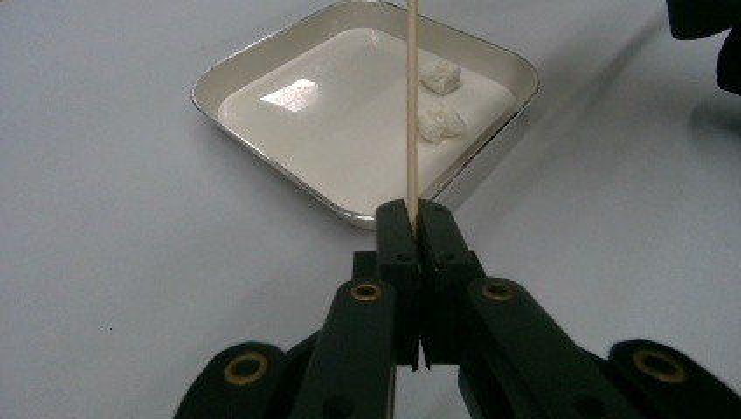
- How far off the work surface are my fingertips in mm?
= 45
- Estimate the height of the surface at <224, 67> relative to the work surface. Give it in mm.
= 17
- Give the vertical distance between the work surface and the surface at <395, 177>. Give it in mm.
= 0
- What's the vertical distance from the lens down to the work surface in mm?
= 140
